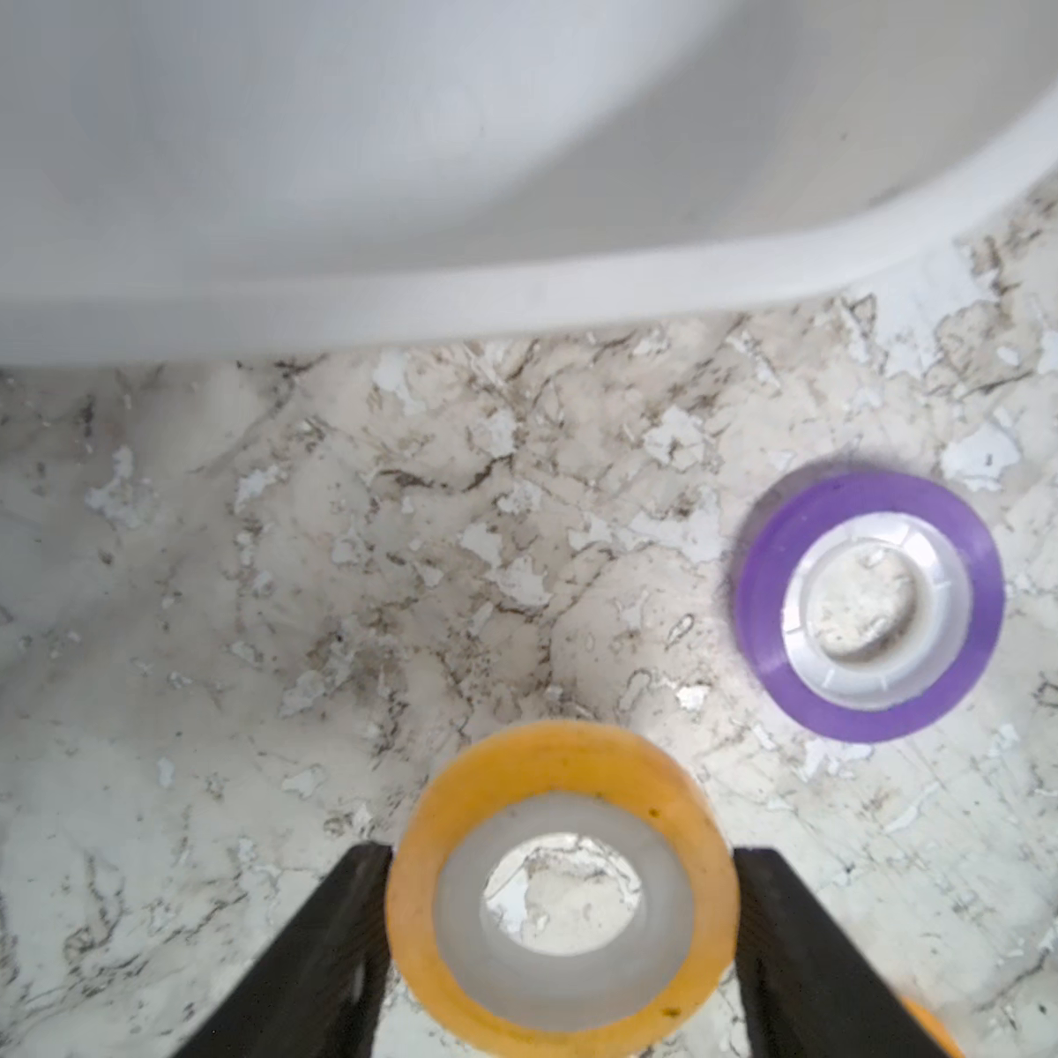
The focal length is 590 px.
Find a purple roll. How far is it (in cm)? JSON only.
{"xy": [845, 497], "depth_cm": 11.8}
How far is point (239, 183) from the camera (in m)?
0.107
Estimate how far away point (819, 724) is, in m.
0.125
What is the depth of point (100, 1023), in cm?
14.0
